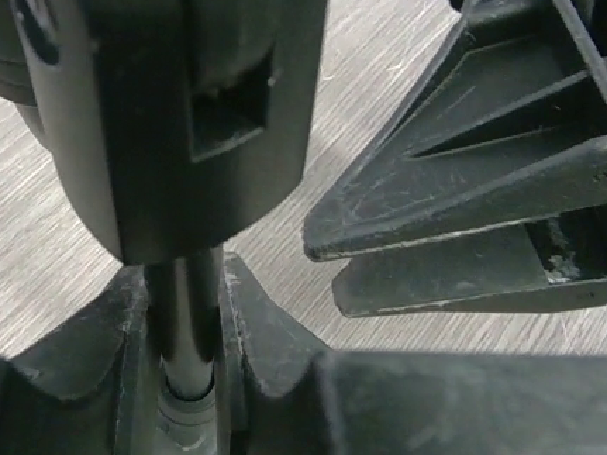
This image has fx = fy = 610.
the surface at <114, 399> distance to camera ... 2.6 inches
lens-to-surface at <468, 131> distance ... 6.6 inches
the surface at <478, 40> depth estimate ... 7.3 inches
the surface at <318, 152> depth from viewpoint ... 15.1 inches
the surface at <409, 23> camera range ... 17.6 inches
